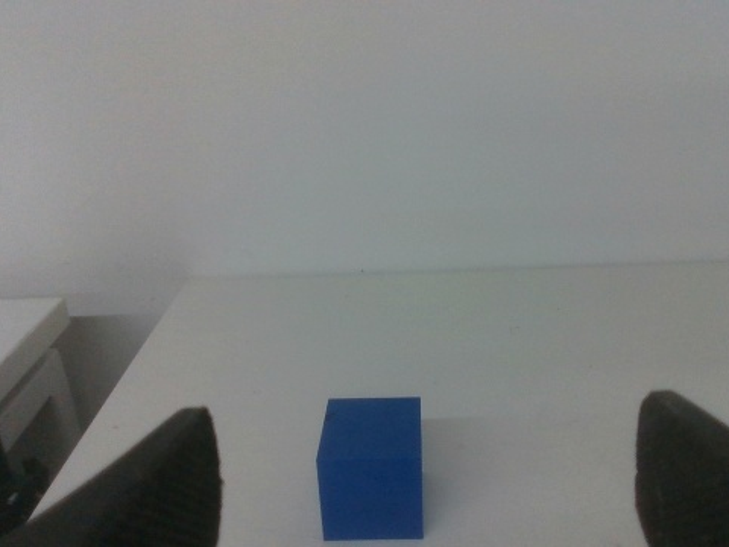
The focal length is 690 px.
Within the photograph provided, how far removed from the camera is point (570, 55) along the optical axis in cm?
56.4

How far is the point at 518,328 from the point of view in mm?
538

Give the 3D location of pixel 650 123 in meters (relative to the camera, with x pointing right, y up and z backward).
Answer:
(0.248, 0.130, -0.584)

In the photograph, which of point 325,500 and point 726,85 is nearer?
point 325,500

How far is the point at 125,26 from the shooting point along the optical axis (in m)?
0.57

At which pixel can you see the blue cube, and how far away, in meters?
(374,467), 0.321 meters

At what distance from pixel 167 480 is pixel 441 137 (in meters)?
0.53

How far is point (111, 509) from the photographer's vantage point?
87mm

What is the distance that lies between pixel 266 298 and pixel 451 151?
21.0 cm

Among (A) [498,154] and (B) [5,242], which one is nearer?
(A) [498,154]

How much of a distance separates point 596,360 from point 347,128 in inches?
11.13

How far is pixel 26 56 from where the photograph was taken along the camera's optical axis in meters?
0.58

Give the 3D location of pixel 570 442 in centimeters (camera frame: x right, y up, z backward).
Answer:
(12.3, -10.2, -40.6)

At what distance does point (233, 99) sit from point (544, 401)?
35.5cm

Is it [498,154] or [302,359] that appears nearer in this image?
[302,359]

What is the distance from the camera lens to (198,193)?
624 mm

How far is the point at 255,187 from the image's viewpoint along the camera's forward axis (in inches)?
24.38

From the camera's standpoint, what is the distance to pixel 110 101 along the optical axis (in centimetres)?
59.4
